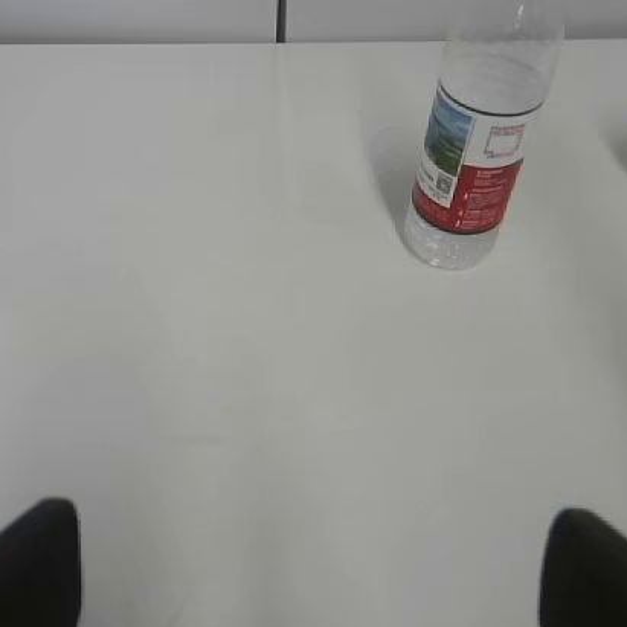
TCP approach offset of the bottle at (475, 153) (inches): 12.3
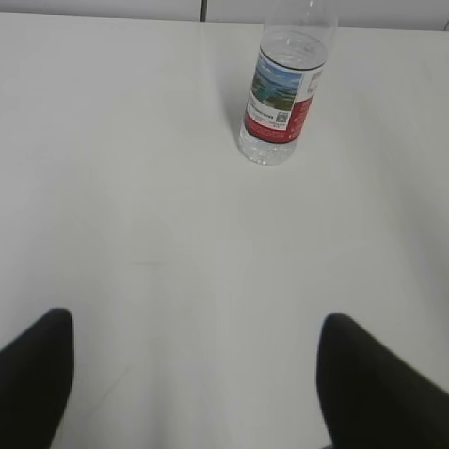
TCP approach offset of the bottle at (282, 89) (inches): 12.9
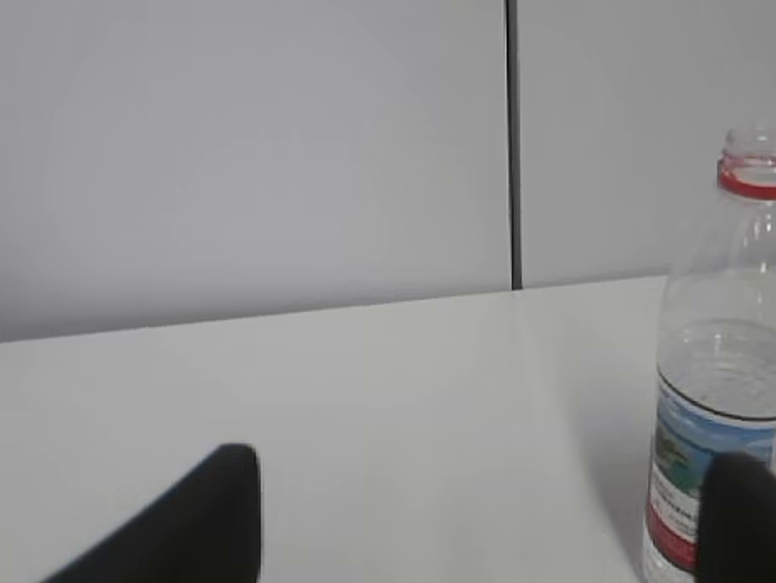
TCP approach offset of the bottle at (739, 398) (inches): 6.5
